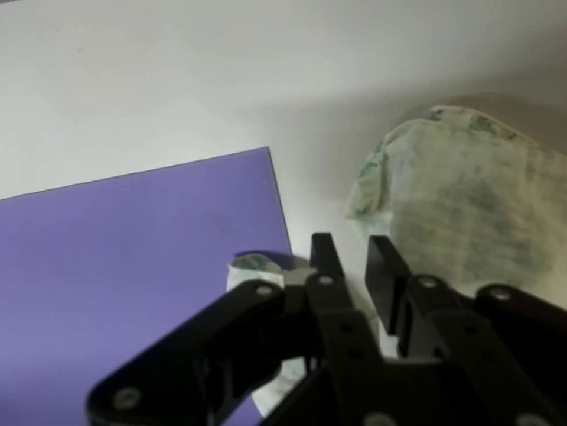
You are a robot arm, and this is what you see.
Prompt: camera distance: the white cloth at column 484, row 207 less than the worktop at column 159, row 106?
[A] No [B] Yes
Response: B

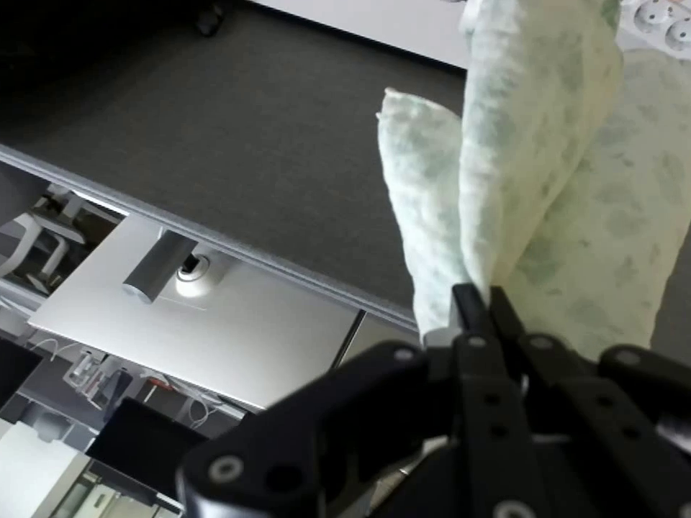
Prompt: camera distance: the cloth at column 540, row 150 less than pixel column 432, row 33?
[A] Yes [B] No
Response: A

